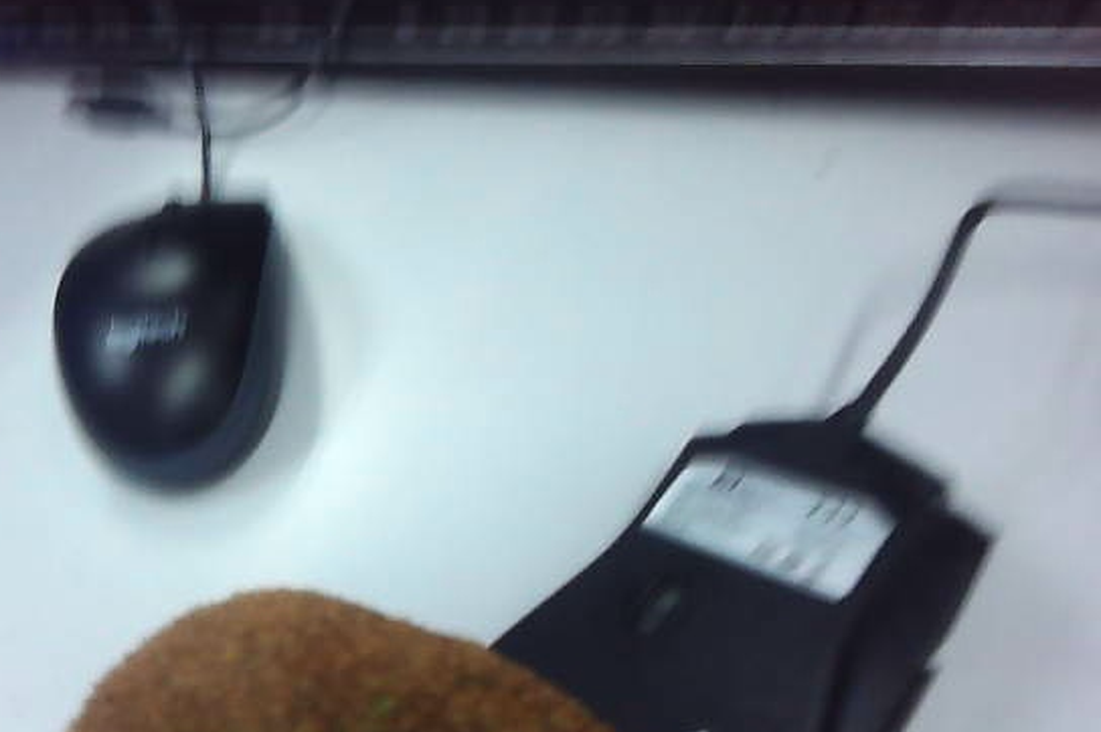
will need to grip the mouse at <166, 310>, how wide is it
About 5.8 cm.
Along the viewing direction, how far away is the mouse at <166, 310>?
About 24.2 cm.
